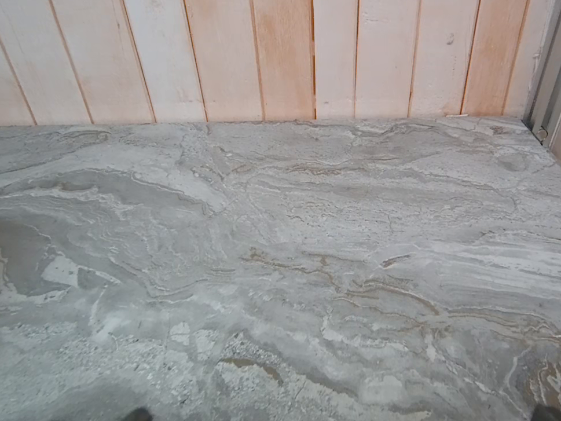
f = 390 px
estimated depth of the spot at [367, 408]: 202 mm
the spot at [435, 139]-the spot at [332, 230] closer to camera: The spot at [332, 230]
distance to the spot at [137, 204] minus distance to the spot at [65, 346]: 104 mm
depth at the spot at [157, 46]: 465 mm
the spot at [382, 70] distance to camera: 432 mm
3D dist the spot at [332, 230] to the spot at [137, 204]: 172 mm
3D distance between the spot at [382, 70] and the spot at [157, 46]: 254 mm
